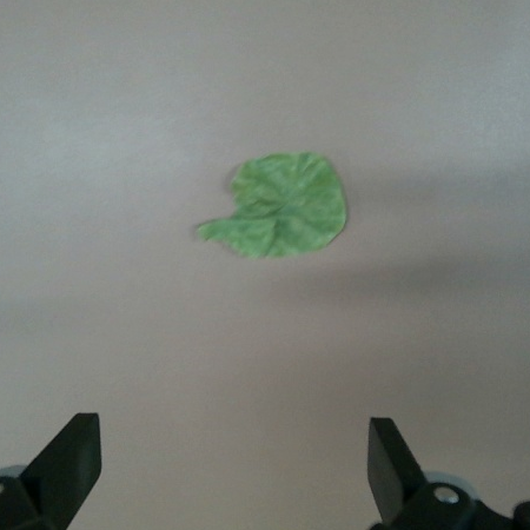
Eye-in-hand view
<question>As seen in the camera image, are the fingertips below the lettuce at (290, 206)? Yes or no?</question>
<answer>yes</answer>
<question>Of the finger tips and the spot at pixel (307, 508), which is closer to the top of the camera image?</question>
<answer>the finger tips</answer>
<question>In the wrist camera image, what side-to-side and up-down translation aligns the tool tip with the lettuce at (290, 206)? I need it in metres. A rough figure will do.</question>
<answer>right 0.04 metres and up 0.10 metres</answer>
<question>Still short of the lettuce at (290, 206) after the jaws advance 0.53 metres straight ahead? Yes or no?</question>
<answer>no</answer>
